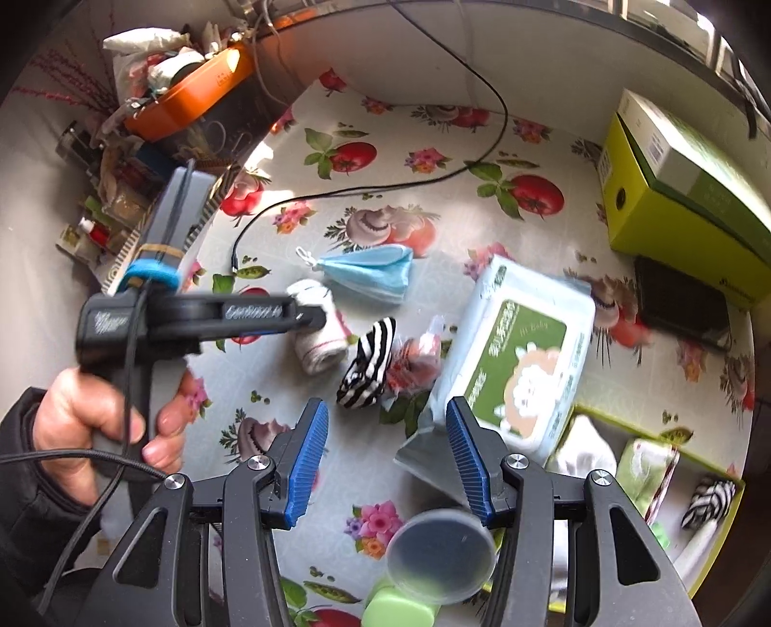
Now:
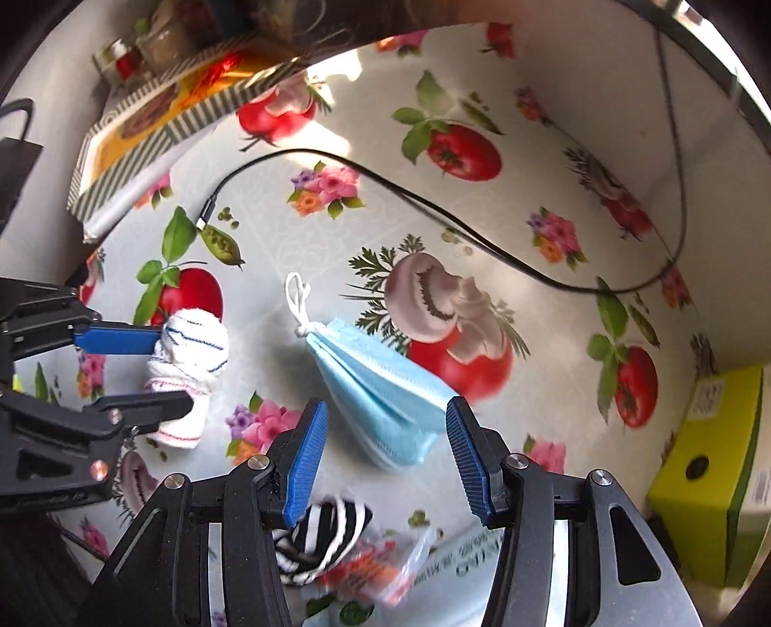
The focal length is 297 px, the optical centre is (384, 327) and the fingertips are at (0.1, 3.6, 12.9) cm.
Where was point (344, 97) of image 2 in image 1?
[272, 170]
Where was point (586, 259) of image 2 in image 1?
[450, 158]
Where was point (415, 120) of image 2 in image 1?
[317, 158]
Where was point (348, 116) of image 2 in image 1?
[281, 178]
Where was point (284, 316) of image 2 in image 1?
[304, 274]
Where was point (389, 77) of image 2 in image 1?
[289, 145]
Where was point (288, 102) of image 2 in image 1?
[245, 189]
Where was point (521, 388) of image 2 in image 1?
[446, 232]
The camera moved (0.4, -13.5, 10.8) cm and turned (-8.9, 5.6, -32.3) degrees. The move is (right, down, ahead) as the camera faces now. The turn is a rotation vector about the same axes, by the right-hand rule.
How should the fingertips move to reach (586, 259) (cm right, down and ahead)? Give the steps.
Same point in image 1: (450, 158)
Lens distortion: too large to triangulate
Depth ≈ 19.8 cm
Right of the camera ≈ 16.5 cm
Down from the camera ≈ -5.6 cm
From the fingertips = (right, down, depth) - fingertips = (16.5, -5.6, 19.8) - (0.1, 3.6, 12.9) = (16.4, -9.2, 6.9) cm
Is that point where the fingertips would close? no
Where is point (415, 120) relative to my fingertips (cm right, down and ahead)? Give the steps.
Same point in image 1: (317, 158)
Lens distortion: too large to triangulate
Depth ≈ 21.5 cm
Right of the camera ≈ 2.7 cm
Down from the camera ≈ -18.4 cm
From the fingertips = (right, down, depth) - fingertips = (2.7, -18.4, 21.5) - (0.1, 3.6, 12.9) = (2.6, -22.0, 8.6) cm
Is that point where the fingertips would close? no
